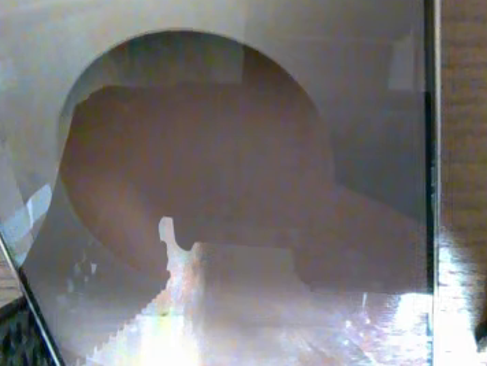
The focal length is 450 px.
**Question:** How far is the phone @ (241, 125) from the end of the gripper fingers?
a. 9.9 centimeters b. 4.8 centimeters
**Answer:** b

